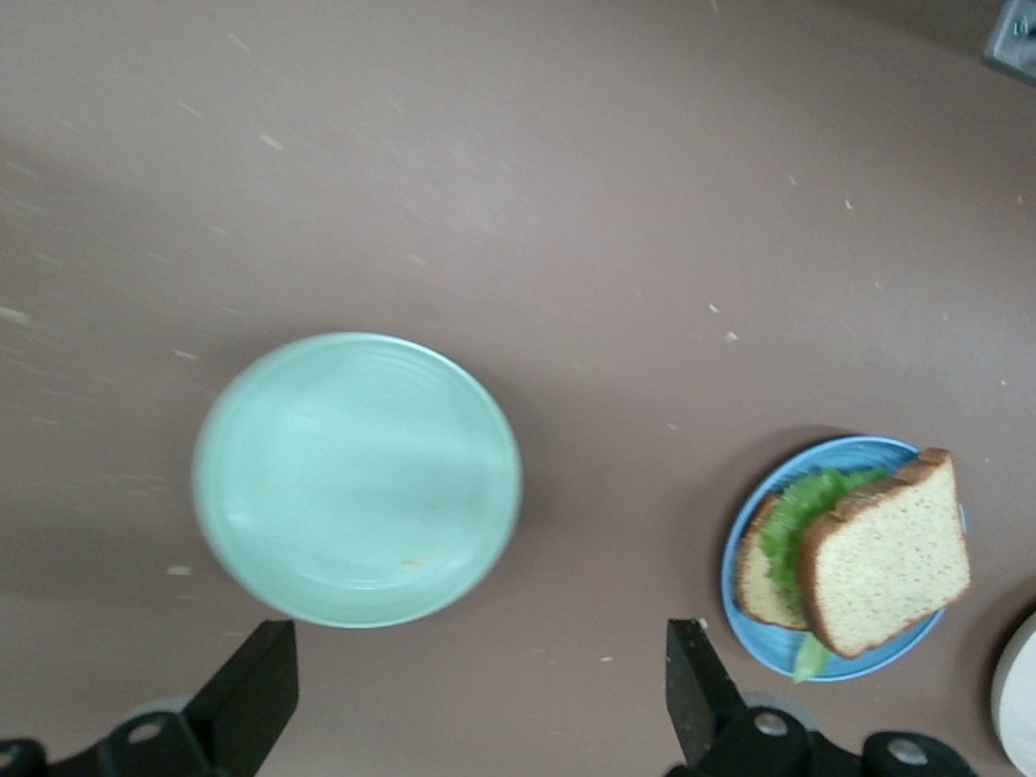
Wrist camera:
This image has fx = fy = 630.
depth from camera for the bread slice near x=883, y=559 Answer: 16.5 inches
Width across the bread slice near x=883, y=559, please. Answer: 5.0 inches
